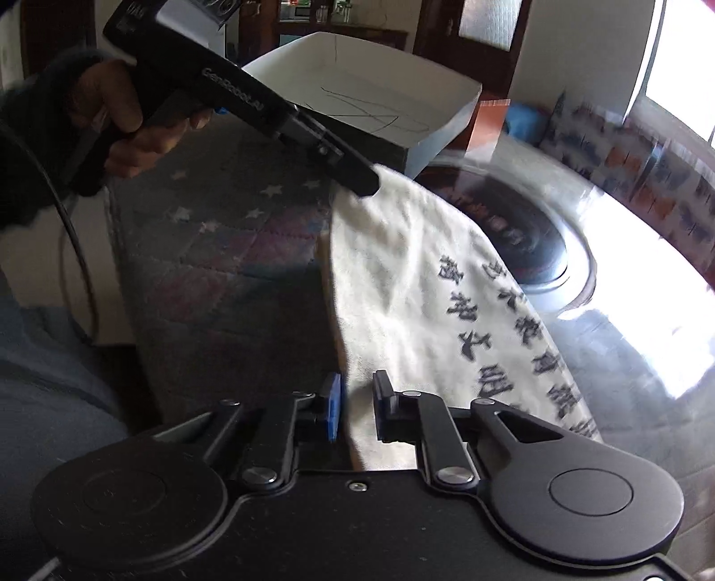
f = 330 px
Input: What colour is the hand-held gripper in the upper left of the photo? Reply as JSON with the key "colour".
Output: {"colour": "black"}
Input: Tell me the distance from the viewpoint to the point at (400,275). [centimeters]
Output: 18.7 centimeters
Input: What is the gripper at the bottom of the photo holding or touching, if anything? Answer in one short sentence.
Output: It has the edge of a cream cloth item with dark Chinese characters between its fingers.
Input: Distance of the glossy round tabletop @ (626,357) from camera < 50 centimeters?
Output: yes
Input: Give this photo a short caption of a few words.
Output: Two grippers handling a printed cloth item
